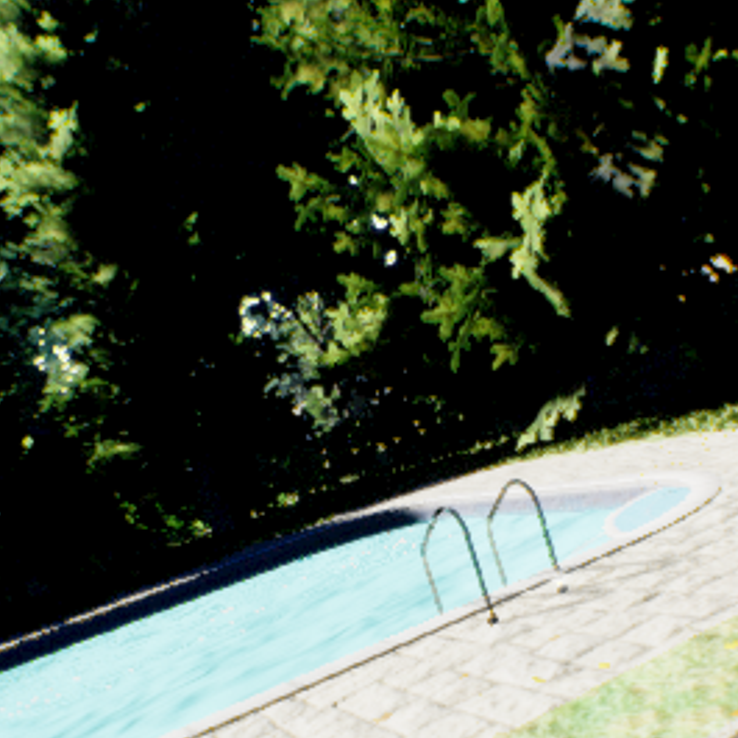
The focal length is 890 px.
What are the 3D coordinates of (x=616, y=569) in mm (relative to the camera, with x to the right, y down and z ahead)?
(2024, 1657, 7000)

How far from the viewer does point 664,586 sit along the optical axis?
6104 mm

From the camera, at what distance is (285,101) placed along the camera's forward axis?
23750mm

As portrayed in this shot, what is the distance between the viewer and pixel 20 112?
24.9 metres

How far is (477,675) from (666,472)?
623cm

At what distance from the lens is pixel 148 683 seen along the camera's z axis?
15.3 meters

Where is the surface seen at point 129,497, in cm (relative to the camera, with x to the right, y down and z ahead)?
(-636, 359, 2377)

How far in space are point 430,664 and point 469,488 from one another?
10.5 metres

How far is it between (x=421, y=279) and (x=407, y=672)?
14965 mm

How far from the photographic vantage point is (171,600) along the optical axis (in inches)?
619

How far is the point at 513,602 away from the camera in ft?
22.8

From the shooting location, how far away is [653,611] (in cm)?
561

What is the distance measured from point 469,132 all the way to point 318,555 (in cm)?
833

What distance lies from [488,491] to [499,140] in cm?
697

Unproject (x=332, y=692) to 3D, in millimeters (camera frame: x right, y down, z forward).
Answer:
(-254, 2325, 6041)

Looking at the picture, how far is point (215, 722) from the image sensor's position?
6042 millimetres

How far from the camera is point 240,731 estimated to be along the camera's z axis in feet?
19.0
